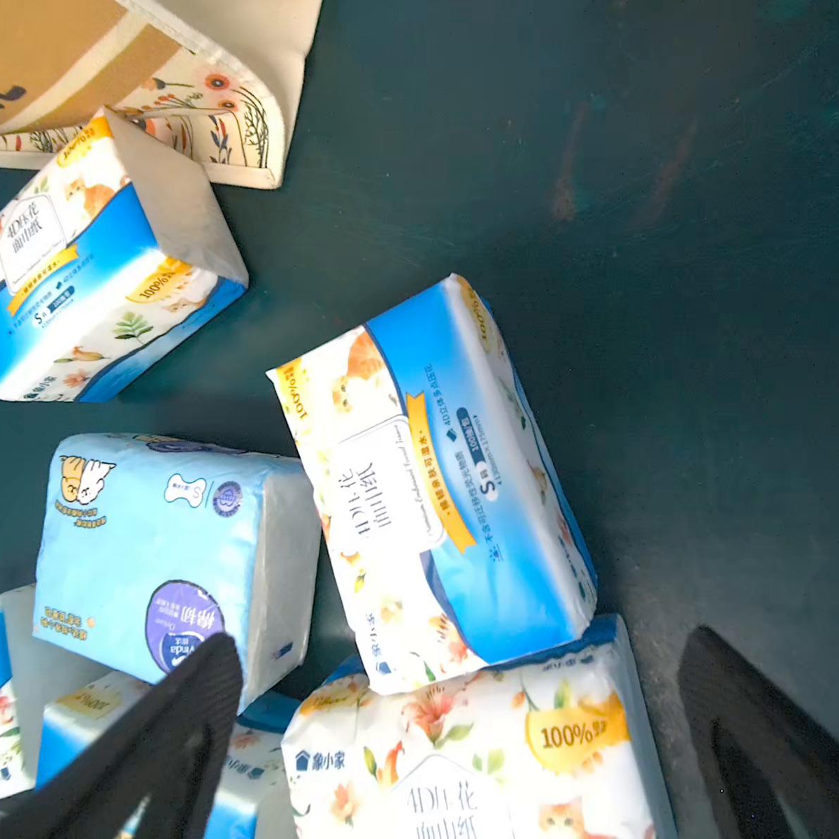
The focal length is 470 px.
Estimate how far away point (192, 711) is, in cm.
8.3
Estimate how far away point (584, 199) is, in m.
0.236
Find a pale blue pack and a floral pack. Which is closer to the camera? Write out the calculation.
Pale blue pack: pixel (181, 528), depth ≈ 21.7 cm
Floral pack: pixel (517, 749), depth ≈ 15.5 cm
Compare the depths: 15.5 < 21.7
Answer: floral pack
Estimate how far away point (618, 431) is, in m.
0.222
